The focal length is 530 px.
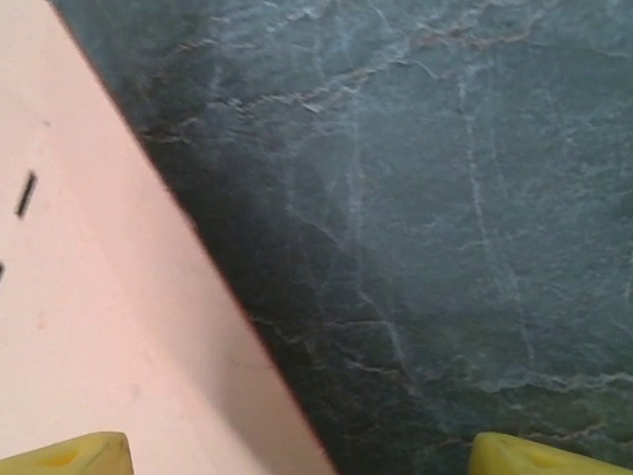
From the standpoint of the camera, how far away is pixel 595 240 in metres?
0.084

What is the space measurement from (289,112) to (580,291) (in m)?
0.067

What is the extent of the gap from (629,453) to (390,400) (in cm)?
4.1

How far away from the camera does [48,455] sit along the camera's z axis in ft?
0.256

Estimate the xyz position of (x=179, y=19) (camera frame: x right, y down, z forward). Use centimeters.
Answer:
(-3.5, -5.5, 13.5)

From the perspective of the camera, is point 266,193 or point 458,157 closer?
point 458,157

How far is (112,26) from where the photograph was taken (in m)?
0.149

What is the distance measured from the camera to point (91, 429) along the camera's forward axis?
15.6cm

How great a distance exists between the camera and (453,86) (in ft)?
0.316

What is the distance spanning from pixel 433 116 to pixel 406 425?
5.9cm

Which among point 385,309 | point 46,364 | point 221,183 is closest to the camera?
point 385,309

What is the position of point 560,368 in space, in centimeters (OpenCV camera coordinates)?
(4.0, 2.1, 8.7)

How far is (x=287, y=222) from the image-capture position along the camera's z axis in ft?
0.385

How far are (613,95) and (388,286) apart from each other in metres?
0.049

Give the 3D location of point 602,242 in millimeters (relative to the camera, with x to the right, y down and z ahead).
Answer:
(44, 1, 84)

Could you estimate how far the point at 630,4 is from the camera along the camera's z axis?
0.081 meters

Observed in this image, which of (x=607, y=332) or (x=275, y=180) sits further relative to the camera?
(x=275, y=180)

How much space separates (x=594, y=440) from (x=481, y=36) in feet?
0.228

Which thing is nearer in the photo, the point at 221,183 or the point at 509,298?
the point at 509,298

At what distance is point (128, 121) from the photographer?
0.481 ft

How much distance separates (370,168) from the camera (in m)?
0.106

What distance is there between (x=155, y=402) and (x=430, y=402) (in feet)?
0.249

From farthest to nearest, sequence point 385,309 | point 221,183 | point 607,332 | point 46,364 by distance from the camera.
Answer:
1. point 46,364
2. point 221,183
3. point 385,309
4. point 607,332
